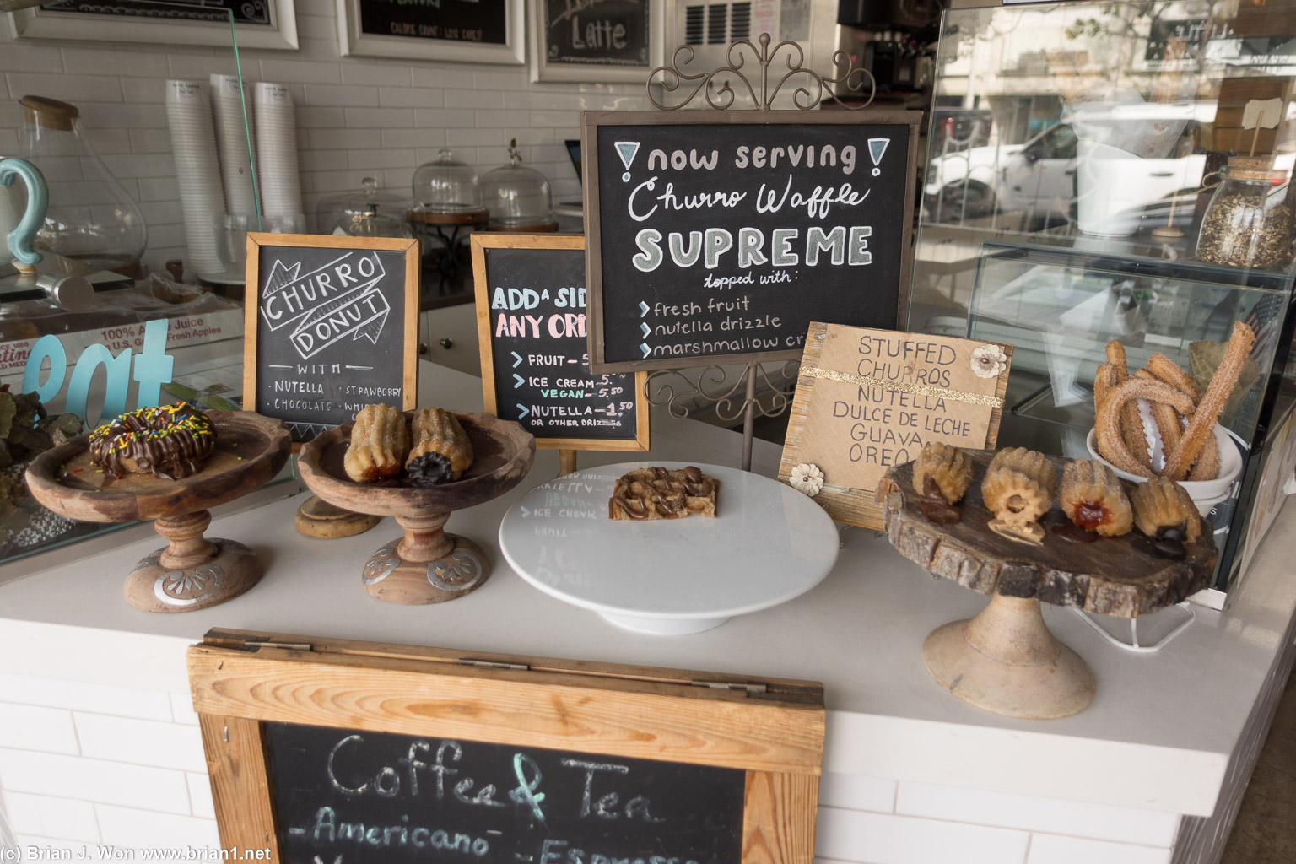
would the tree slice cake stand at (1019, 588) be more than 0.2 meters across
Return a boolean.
True
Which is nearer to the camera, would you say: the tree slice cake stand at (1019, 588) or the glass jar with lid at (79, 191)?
tree slice cake stand
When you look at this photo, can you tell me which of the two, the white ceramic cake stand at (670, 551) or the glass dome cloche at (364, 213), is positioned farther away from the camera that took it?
glass dome cloche
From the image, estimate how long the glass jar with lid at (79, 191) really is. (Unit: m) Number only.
0.218
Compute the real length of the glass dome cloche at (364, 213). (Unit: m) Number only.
0.225
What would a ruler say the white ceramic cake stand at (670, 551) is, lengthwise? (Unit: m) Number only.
0.306
